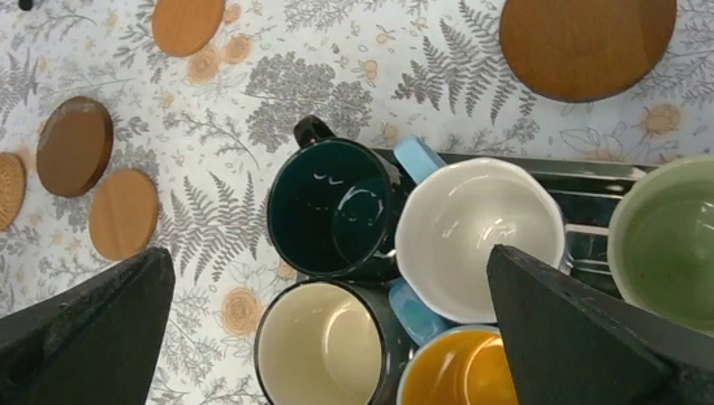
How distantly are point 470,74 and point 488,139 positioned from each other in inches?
2.06

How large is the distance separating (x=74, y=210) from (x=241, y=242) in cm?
22.3

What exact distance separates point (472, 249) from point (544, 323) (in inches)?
7.14

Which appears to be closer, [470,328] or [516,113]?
[470,328]

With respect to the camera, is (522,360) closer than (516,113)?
Yes

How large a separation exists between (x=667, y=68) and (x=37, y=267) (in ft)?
1.996

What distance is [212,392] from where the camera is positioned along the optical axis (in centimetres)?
46.8

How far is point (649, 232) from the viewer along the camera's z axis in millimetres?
307

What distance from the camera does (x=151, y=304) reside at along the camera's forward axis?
0.429ft

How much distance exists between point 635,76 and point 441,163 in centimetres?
14.9

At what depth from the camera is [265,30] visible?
506 mm

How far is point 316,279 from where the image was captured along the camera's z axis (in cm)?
34.2

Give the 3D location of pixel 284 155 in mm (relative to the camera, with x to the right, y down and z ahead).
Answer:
(-62, -40, 475)

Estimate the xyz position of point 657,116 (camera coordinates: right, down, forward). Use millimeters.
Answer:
(188, -54, 359)

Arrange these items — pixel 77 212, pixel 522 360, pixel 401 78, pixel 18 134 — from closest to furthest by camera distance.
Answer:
pixel 522 360 < pixel 401 78 < pixel 77 212 < pixel 18 134

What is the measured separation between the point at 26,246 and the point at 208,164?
261 millimetres

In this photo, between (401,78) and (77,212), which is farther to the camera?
(77,212)

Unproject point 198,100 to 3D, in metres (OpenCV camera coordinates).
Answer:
(-0.152, -0.097, 0.528)

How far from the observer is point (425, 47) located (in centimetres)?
43.5

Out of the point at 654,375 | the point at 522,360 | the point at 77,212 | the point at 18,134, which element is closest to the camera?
the point at 654,375

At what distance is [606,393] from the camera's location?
88mm

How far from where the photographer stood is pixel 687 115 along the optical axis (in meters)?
0.352

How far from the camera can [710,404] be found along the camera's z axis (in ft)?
0.211
